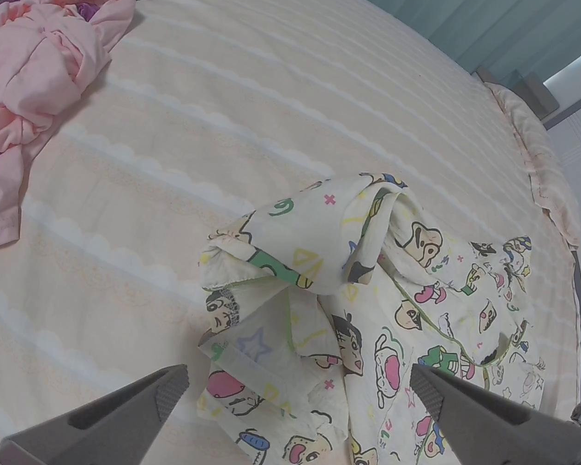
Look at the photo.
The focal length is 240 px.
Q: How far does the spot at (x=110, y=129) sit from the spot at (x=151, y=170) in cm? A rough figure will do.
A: 7 cm
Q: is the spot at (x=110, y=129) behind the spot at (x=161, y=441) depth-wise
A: Yes
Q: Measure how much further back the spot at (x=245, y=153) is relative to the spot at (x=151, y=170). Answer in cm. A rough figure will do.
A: 4 cm
